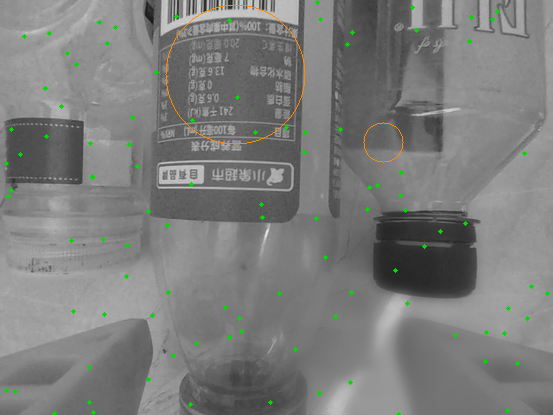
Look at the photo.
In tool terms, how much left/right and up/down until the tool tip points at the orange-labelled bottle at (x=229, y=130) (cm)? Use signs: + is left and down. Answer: [+1.1, -5.4]
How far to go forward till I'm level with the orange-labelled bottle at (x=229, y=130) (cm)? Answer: 1.2
